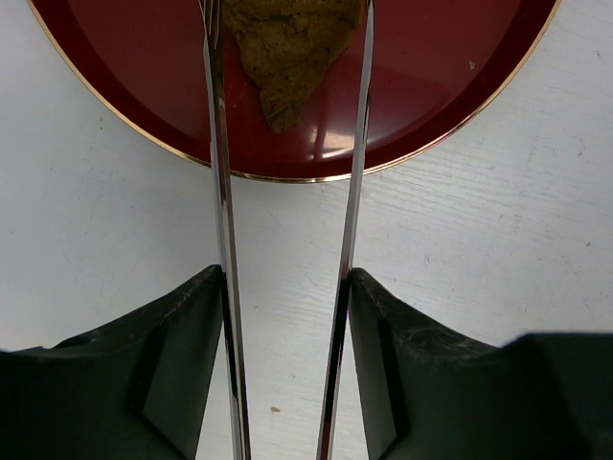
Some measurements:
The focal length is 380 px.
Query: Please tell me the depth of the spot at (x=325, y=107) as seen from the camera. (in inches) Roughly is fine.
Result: Roughly 9 in.
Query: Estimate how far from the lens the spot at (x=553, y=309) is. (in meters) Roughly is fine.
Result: The camera is 0.27 m from the spot at (x=553, y=309).
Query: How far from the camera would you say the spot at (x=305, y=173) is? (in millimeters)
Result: Estimated at 222 mm.
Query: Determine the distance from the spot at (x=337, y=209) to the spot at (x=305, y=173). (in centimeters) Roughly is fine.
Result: About 4 cm.
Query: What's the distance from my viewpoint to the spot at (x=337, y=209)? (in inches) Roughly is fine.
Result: It's 10 in away.
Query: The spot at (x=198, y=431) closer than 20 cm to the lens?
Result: yep
